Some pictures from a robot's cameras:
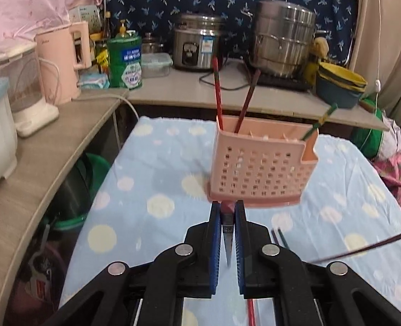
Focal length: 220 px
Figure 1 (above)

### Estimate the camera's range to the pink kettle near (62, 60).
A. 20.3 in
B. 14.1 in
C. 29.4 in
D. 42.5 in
A.

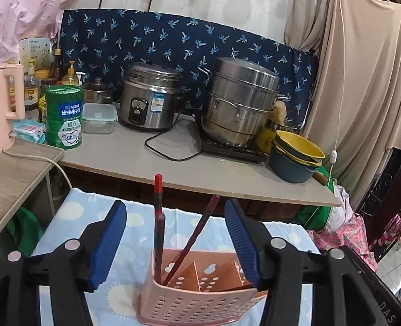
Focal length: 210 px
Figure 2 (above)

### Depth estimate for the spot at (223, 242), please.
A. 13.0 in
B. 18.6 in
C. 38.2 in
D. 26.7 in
B.

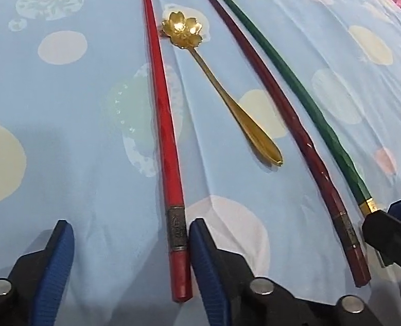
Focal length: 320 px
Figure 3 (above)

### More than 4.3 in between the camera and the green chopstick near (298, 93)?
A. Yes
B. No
A.

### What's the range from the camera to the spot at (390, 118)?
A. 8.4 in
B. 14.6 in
A.

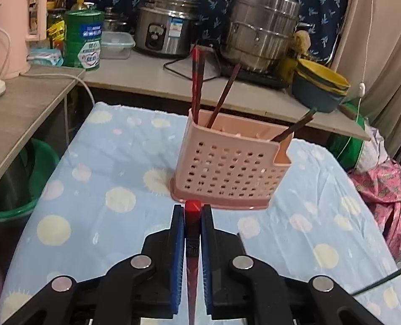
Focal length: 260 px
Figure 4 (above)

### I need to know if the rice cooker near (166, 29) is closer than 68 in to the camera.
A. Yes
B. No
A.

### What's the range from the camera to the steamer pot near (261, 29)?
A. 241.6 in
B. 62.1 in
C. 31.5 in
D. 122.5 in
C.

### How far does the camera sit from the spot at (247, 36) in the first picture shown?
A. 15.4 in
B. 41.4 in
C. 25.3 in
B.

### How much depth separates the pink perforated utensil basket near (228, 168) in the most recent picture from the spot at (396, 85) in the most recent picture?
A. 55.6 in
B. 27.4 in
B.

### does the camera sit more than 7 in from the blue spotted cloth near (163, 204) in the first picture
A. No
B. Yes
B.

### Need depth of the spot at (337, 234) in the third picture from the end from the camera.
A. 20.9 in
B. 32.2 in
B.

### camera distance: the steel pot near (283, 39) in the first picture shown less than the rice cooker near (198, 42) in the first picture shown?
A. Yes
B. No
A.

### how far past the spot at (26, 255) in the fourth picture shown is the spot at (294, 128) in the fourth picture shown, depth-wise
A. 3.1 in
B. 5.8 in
A.

